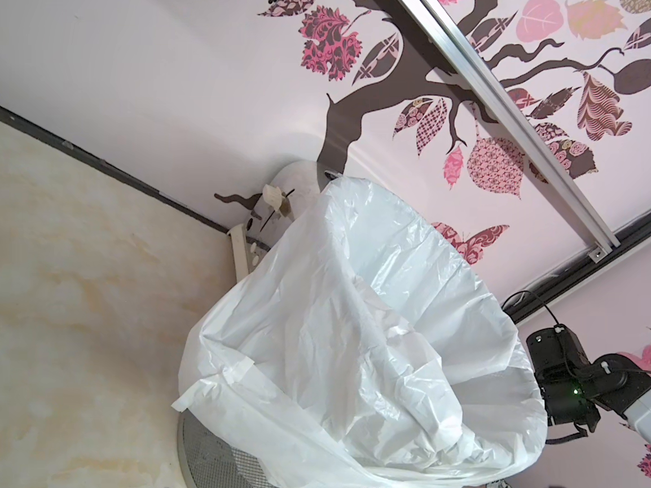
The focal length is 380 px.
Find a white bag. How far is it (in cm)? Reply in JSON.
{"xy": [357, 369], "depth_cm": 21.3}
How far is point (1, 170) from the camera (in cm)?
40.2
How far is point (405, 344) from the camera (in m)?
0.22
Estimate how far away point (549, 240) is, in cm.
85.1
